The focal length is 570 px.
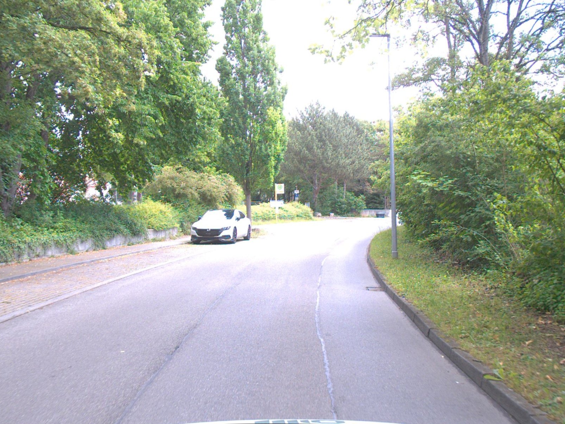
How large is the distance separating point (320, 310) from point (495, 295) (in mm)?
2747

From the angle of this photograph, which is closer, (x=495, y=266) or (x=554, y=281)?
(x=554, y=281)

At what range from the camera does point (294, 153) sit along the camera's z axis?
232ft

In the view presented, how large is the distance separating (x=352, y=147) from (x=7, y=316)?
69502 millimetres

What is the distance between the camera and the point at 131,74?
1169cm

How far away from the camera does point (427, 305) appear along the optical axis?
8.35 meters

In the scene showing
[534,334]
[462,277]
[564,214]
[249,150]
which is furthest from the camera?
[249,150]

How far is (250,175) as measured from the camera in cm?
3044

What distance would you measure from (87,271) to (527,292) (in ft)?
31.1

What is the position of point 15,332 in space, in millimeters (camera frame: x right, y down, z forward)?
(-3229, 1390, 6837)

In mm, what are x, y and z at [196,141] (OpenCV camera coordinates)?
(-3314, -2570, 21874)

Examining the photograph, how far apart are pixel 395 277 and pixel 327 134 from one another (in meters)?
60.5

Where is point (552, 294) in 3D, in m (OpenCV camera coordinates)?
(3.57, 1.04, 7.64)

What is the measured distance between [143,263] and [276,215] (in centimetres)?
3534

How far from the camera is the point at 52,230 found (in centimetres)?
1685

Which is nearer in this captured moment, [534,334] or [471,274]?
[534,334]

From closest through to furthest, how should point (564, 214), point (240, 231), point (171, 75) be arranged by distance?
point (564, 214)
point (171, 75)
point (240, 231)

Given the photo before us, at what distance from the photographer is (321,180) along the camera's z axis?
75254 millimetres

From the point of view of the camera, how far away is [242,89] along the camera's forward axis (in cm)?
2924

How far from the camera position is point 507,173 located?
1128 centimetres

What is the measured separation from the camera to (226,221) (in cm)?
2398

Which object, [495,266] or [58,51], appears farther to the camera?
[495,266]

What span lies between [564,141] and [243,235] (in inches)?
743
